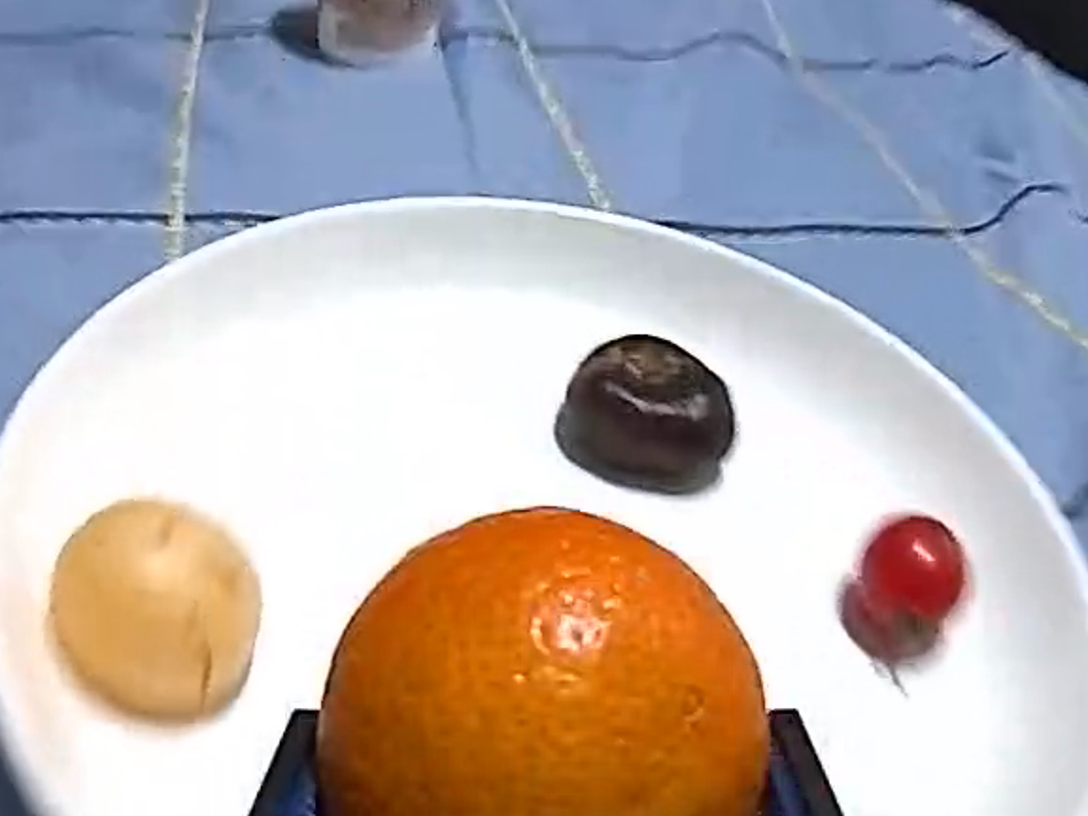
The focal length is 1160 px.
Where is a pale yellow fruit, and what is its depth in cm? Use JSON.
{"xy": [153, 588], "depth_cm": 21.3}
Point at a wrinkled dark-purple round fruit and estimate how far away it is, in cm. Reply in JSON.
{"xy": [646, 418], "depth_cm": 29.6}
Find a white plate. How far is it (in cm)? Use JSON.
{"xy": [342, 384], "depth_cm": 30.7}
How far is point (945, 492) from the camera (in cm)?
30.5
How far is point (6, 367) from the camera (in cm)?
30.9
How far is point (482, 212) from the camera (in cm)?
33.8
